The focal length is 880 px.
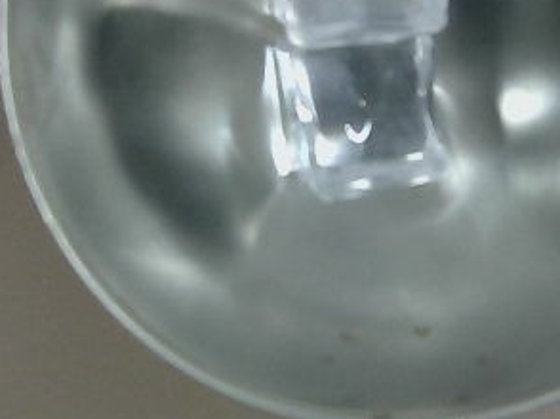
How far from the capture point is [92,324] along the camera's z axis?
355 mm

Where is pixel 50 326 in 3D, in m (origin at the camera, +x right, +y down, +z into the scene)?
(-0.089, 0.045, 0.351)

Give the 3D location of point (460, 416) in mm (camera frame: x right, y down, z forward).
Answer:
(26, 29, 127)

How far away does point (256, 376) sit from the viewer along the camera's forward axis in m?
0.14

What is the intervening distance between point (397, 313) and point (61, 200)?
0.203 feet

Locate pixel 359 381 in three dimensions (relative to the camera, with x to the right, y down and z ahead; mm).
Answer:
(12, 26, 134)

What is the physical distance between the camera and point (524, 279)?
156mm

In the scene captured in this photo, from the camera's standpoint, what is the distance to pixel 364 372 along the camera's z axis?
0.14 m

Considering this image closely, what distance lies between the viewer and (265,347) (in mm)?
142

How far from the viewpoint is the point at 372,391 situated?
13.2 centimetres

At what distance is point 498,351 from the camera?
5.57 inches

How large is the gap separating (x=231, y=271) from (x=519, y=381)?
0.166ft

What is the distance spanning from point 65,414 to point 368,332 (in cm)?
26.2

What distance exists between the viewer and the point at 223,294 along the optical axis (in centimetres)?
15.0

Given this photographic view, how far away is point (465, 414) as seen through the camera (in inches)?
5.02
